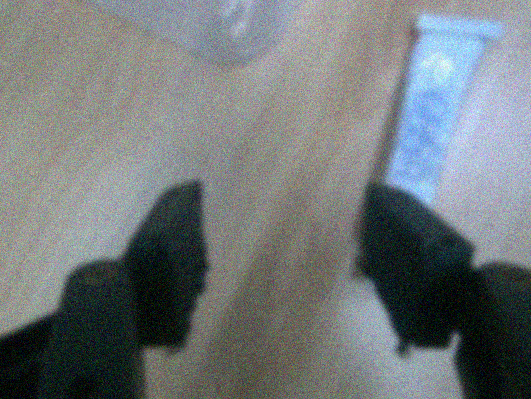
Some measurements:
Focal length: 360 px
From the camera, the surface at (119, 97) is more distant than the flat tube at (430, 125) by 30 millimeters.
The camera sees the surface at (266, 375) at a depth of 162 millimeters.
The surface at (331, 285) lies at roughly 164 millimeters from the camera.
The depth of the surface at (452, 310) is 78 millimeters.
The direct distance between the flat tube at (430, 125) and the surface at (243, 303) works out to 113 millimeters.
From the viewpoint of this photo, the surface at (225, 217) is 172 millimeters away.
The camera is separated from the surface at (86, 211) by 178 millimeters.
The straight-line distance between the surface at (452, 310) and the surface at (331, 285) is 88 millimeters.
